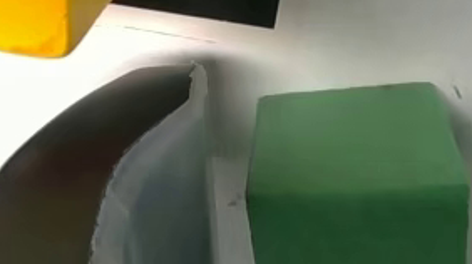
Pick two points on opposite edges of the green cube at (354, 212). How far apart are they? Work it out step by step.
Physical size ~ 3.8 cm
Edge pixels: (248, 212), (467, 212)
Size in pixels = 467 - 248 = 219 px
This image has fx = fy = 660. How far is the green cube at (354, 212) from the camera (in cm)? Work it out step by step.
Depth = focal length * physical size / size in pixels = 660 * 3.8 / 219 = 11.5 cm
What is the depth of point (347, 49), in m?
0.146
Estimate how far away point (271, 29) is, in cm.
14.6
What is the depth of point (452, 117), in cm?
15.1
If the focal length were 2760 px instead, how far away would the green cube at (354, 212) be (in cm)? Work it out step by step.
Depth = focal length * physical size / size in pixels = 2760 * 3.8 / 219 = 47.9 cm
